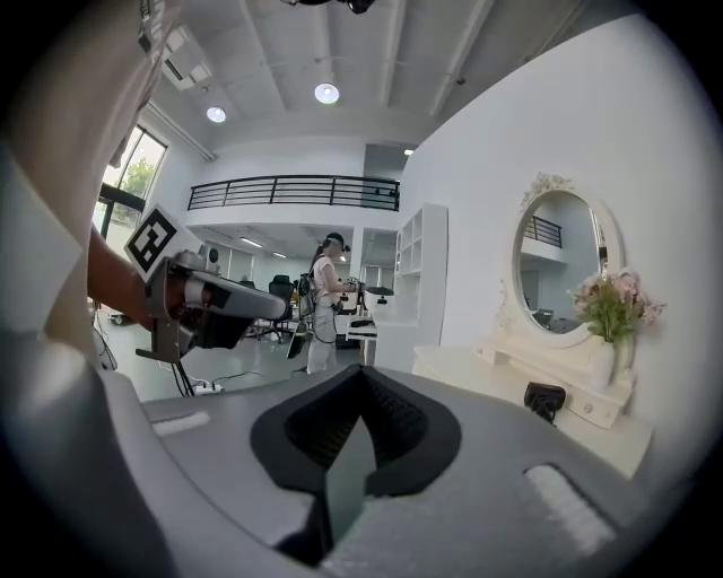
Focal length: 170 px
Q1. From the camera, how far is the table at (497,376), in cm?
A1. About 52 cm.

Q2. Please tell me the depth of the spot at pixel (231,152) as seen from the camera. Measure in cm.
A2. About 343 cm.

Q3. What depth does the camera see the spot at pixel (289,288) at, in cm?
A3. About 298 cm.

